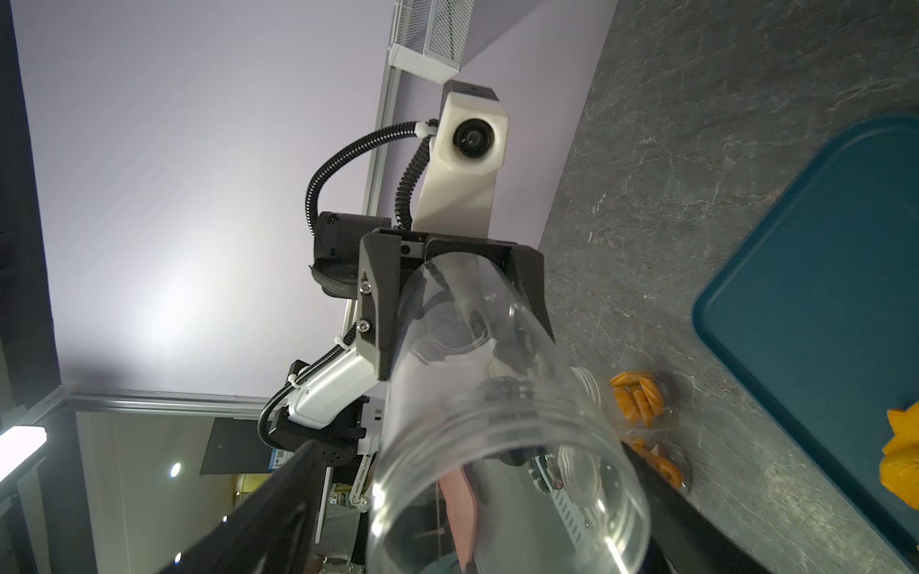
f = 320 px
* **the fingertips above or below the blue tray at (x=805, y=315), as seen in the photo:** below
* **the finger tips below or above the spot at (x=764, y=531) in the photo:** above
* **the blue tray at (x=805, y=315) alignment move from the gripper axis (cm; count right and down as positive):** [29.4, 6.2]
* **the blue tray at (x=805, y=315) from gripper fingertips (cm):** 34.7
